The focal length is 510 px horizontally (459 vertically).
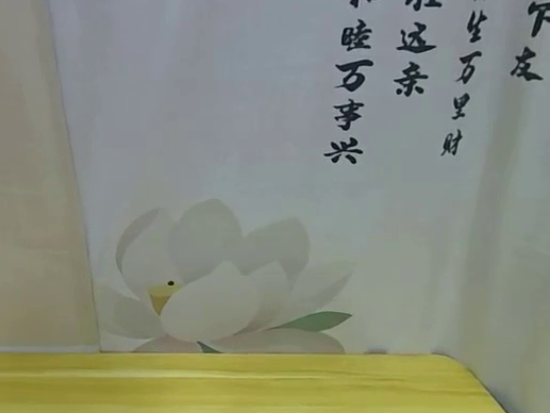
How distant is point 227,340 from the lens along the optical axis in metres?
0.84

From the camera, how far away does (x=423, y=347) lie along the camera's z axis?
92.2cm

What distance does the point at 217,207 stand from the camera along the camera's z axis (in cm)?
72.3

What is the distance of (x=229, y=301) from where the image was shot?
0.80 m

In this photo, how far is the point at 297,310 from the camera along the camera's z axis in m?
0.84

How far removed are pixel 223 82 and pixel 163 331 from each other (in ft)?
1.46

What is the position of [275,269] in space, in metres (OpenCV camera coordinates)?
(-0.002, 0.107, 0.791)

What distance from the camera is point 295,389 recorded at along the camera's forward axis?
795 millimetres

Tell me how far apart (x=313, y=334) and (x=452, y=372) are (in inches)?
9.02

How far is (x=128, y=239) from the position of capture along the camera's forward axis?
0.72 metres

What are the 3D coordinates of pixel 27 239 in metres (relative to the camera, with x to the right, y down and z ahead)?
(-0.352, 0.052, 0.677)

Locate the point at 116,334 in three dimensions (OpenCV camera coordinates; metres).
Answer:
(-0.256, 0.231, 0.792)

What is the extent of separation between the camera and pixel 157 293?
0.77 metres

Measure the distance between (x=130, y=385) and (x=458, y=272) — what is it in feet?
1.78

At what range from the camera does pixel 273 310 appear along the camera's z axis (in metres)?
0.83
